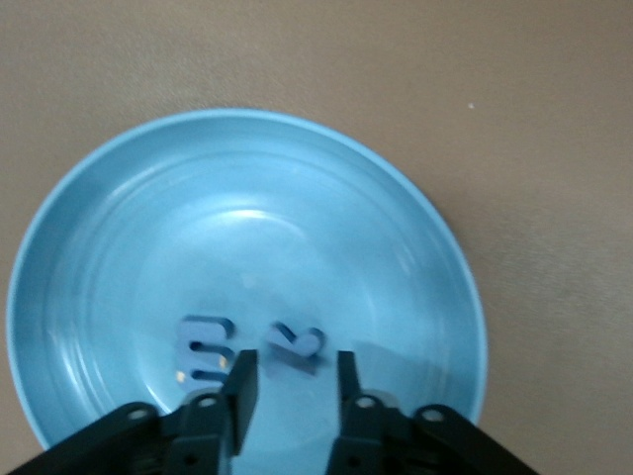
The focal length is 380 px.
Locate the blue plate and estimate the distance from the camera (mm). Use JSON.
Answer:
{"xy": [296, 386], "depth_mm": 179}

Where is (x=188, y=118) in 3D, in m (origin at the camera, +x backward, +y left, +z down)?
(-0.144, 0.049, -0.046)

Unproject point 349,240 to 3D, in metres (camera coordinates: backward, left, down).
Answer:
(-0.163, -0.013, 0.000)

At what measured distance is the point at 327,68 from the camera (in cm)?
16.1

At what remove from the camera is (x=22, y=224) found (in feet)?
0.60

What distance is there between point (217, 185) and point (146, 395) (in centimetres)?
10.8

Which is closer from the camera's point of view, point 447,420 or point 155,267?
point 447,420

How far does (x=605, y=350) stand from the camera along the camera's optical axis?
17.3 centimetres

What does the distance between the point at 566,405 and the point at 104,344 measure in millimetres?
219

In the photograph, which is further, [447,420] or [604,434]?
[604,434]

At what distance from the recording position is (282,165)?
15.6cm

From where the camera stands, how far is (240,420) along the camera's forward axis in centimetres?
13.0

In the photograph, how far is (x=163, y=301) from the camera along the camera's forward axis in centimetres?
17.5

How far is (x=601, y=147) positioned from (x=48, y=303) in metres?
0.25

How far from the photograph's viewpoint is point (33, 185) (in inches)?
7.02

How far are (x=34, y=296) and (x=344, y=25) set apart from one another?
17.6 cm

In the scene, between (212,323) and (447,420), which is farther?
(212,323)

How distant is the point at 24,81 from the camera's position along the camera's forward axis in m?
0.17
